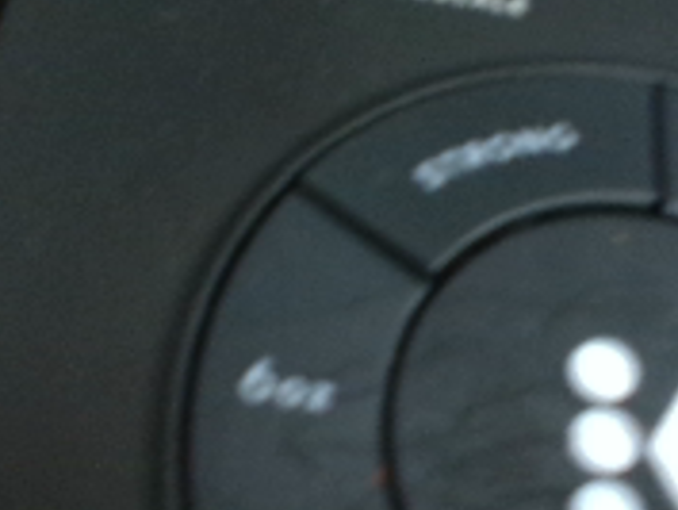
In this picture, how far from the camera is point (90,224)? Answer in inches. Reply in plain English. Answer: The camera is 3.4 in from point (90,224).
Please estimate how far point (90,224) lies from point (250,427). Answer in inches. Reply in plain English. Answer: I get 0.8 in.
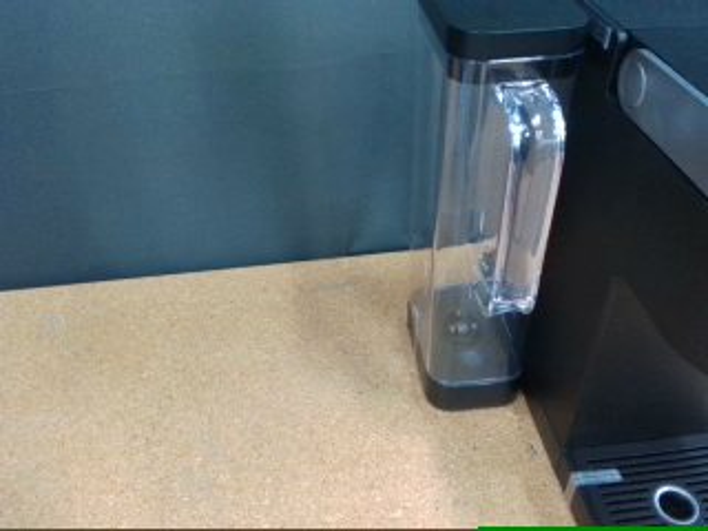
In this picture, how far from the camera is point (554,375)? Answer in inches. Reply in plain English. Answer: The camera is 18.8 in from point (554,375).
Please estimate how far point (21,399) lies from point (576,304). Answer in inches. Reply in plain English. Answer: I get 17.2 in.
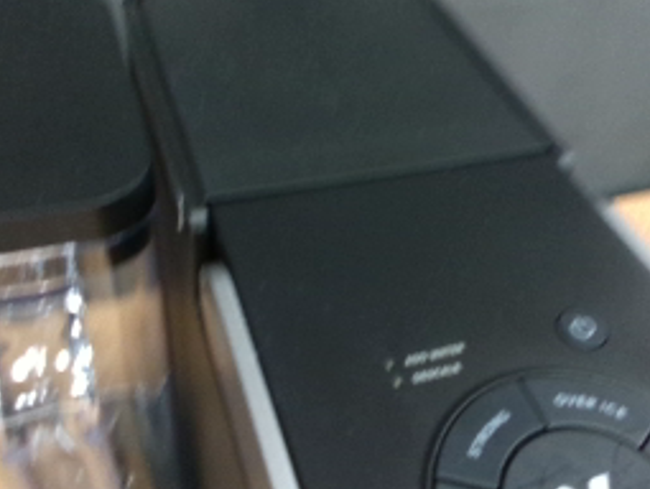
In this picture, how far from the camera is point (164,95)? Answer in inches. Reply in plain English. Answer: The camera is 9.6 in from point (164,95).
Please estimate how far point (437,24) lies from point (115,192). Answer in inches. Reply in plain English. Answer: I get 5.6 in.
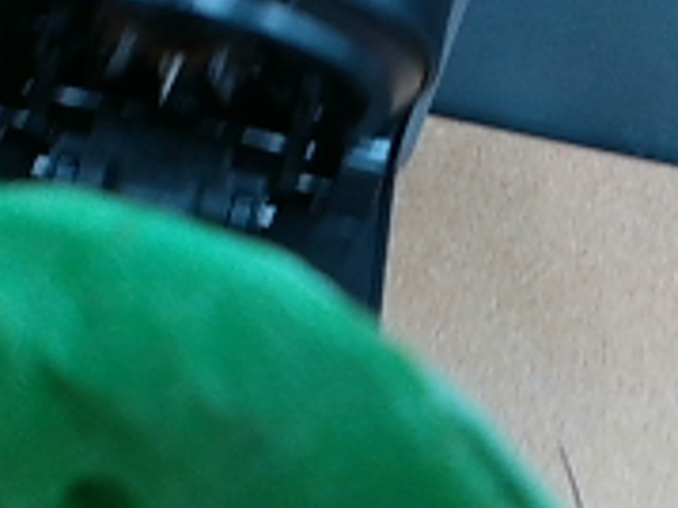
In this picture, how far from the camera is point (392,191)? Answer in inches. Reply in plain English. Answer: The camera is 11.6 in from point (392,191).
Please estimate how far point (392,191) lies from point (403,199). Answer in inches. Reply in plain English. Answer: I get 13.7 in.
